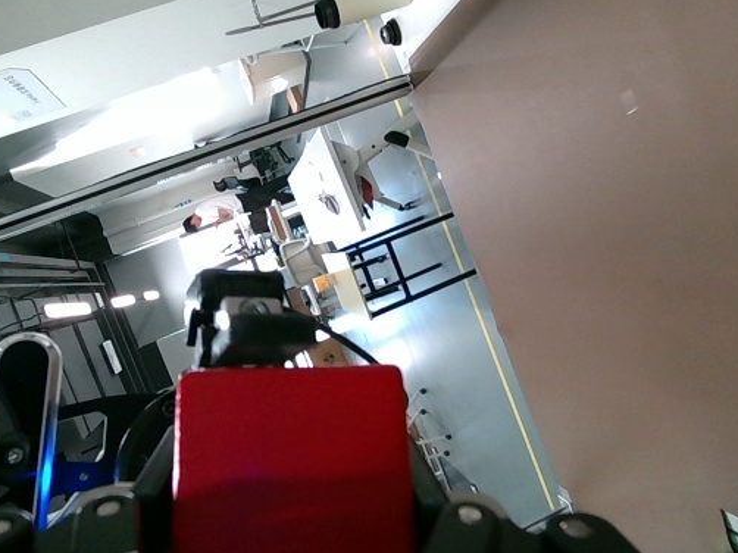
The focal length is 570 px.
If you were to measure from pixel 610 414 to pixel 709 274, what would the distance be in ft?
1.510

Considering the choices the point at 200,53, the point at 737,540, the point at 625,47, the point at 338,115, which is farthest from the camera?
the point at 200,53

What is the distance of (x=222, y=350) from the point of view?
0.735ft

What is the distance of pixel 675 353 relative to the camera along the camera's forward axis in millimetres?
881

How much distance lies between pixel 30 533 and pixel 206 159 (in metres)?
1.219

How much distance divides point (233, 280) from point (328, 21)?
105.8cm

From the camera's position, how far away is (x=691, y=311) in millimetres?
811

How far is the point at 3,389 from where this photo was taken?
0.255m

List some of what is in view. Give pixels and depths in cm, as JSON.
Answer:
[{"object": "red block", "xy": [288, 486], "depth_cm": 12.3}]

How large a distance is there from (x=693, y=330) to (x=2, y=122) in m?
3.297

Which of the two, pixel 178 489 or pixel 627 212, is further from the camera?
pixel 627 212

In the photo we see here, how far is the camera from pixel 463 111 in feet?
3.907

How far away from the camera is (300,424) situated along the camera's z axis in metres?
0.128

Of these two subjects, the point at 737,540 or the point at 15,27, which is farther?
the point at 15,27

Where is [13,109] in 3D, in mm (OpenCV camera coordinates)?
(-1837, -862, 2786)

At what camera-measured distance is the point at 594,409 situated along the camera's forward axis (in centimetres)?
118.4

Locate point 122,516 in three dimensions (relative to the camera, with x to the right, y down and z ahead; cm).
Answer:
(-5.0, 4.9, 11.4)

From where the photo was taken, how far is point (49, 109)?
9.603 feet
